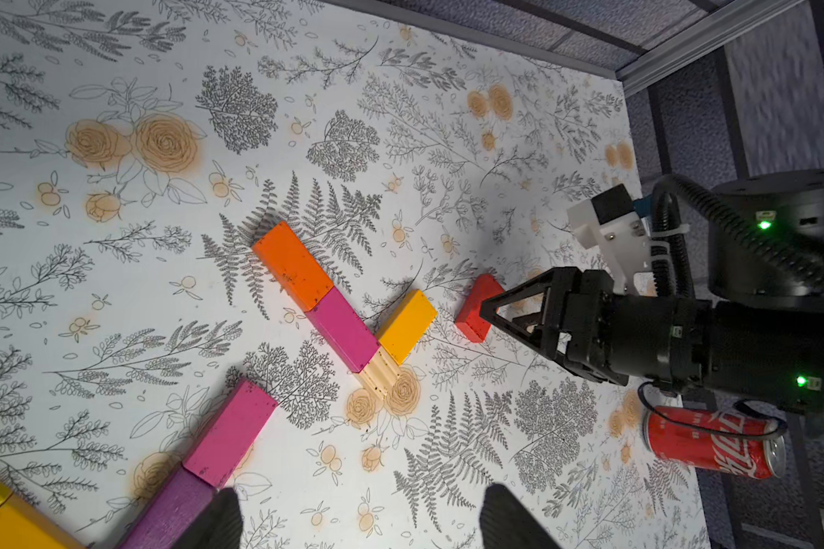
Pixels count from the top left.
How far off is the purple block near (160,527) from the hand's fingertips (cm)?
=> Around 18.5cm, I'd say.
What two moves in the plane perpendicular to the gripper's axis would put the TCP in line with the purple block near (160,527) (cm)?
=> You'd move 11.5cm to the left and 12.5cm down.
